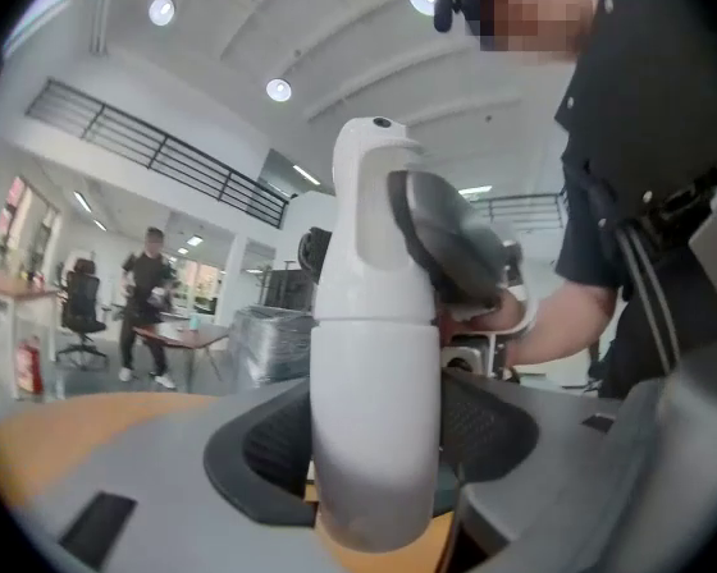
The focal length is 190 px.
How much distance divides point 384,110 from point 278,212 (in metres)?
4.924

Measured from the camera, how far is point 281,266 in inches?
209.56

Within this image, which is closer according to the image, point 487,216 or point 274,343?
point 274,343

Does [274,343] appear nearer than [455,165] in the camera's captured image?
Yes

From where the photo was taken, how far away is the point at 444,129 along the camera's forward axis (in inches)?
196.48

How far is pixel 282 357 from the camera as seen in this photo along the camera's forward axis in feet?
5.098

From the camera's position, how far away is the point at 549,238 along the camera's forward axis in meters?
3.360

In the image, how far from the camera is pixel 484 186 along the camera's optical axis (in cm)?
699.9

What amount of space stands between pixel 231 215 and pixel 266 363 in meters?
4.848

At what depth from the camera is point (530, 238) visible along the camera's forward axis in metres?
3.608

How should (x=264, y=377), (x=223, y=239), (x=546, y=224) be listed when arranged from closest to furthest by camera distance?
(x=264, y=377) < (x=546, y=224) < (x=223, y=239)

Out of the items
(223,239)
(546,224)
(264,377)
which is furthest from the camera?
(223,239)

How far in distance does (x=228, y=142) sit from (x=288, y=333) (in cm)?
621.7

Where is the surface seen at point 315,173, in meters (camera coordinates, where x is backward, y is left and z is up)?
(-6.881, 1.751, 4.467)

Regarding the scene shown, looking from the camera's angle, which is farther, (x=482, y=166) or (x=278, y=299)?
(x=482, y=166)

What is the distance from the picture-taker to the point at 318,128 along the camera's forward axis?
591.0 centimetres

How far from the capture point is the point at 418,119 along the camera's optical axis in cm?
488.4

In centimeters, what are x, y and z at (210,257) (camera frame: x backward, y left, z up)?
(-667.7, 590.2, 107.5)

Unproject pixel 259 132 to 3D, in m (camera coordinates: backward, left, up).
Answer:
(-4.886, 3.335, 4.974)

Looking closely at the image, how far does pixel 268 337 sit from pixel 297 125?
7.611 m

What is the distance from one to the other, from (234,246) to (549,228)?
864.3 centimetres

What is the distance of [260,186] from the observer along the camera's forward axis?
527.3 centimetres

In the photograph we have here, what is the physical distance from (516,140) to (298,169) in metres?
8.075
